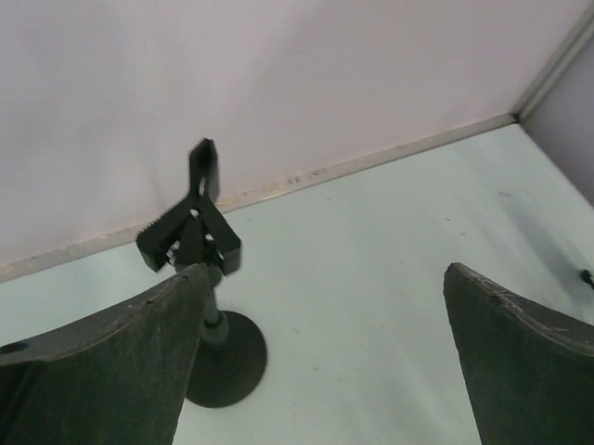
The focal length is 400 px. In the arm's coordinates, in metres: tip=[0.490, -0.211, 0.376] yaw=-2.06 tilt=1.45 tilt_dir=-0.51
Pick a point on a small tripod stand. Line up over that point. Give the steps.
Small tripod stand: at (189, 238)
Going straight down, the gripper lands at: (277, 413)
Offset right in the image: about -0.064 m
Offset up in the image: about 0.040 m
Image right, in the arm's axes = (cos(yaw), sin(yaw)) = (cos(-2.06), sin(-2.06)) = (-0.470, -0.883)
Image up, in the arm's axes = (-sin(yaw), cos(yaw)) = (0.883, -0.470)
Move = offset right * image right + offset up * image up = -0.064 * (-0.470, -0.883) + 0.040 * (0.883, -0.470) = (0.065, 0.038) m
Target = tip + move = (0.490, -0.211) + (0.065, 0.038) = (0.555, -0.173) m
Length of the move = sqrt(0.065^2 + 0.038^2) = 0.075 m
Lined up before the move (within 0.02 m)? 0.075 >= 0.02, so no
